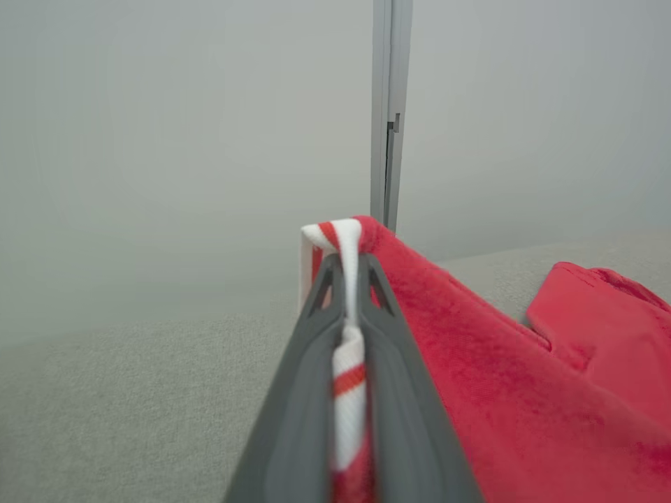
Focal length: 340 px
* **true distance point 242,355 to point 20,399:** 17.9 centimetres
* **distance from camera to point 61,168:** 52.1 centimetres
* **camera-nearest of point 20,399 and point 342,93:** point 20,399
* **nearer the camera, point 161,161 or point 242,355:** point 242,355
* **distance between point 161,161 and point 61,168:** 14.0 centimetres
